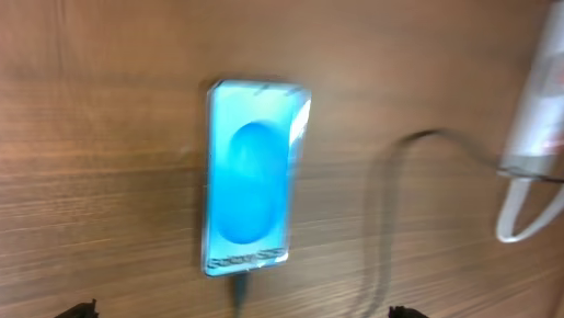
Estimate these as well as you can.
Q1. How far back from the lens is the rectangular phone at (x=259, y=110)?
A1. 9.7 inches

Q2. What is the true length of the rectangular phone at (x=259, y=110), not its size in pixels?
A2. 5.7 inches

